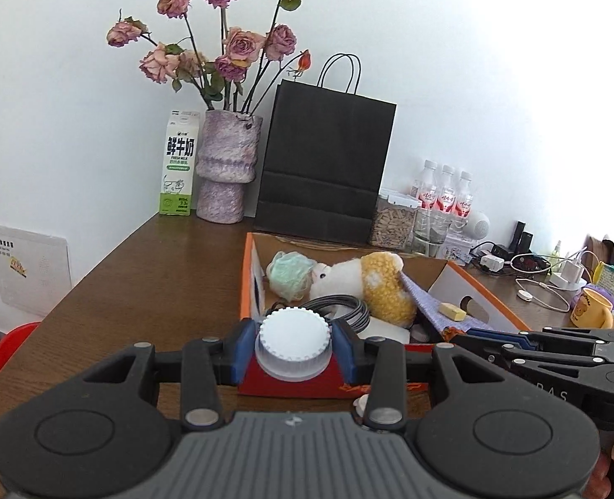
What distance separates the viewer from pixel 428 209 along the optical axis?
0.723 metres

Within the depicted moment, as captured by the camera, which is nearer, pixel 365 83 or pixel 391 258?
pixel 391 258

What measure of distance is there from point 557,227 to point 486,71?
0.624m

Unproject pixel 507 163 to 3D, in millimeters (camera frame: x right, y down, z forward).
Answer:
(611, -257, 783)

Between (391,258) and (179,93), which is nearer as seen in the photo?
(391,258)

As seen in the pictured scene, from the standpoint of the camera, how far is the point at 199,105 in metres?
0.658

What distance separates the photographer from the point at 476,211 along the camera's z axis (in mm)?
802

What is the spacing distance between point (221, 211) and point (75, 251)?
0.521 meters

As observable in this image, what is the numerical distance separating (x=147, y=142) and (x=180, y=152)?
153mm

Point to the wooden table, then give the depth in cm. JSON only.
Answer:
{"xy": [151, 278], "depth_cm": 39.1}

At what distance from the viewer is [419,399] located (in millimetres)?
273

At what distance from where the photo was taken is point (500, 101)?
713 millimetres

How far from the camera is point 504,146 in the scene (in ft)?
2.499

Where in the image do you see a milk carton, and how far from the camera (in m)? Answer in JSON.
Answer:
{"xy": [179, 163], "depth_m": 0.615}

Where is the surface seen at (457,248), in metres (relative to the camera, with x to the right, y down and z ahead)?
(0.370, -0.002, 0.709)

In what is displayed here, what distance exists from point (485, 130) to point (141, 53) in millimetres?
944

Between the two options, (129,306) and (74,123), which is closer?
(129,306)

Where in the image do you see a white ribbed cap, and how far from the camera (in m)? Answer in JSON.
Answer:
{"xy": [293, 343], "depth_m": 0.138}

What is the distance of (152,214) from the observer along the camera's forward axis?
2.422 ft

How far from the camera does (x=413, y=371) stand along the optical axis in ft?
0.315

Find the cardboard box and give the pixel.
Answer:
(251, 287)

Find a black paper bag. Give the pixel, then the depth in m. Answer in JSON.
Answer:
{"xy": [327, 165], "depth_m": 0.638}
